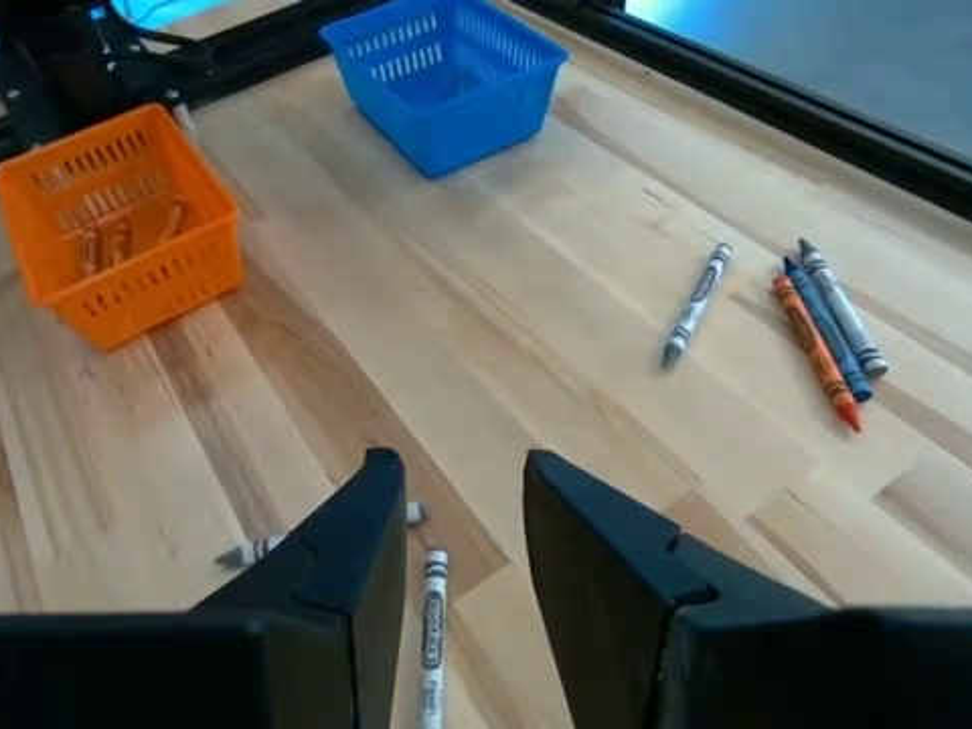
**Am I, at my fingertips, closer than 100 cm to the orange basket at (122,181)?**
yep

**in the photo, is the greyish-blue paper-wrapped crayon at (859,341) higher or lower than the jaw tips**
The greyish-blue paper-wrapped crayon at (859,341) is higher in the photo.

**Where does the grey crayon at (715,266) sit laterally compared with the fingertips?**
Probably 15.1 cm to the right.

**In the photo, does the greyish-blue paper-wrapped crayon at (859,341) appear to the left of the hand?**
nope

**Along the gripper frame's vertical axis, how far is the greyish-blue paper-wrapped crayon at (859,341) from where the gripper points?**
Move 4.1 cm down.

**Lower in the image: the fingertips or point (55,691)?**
In the image, point (55,691) appears lower than the fingertips.

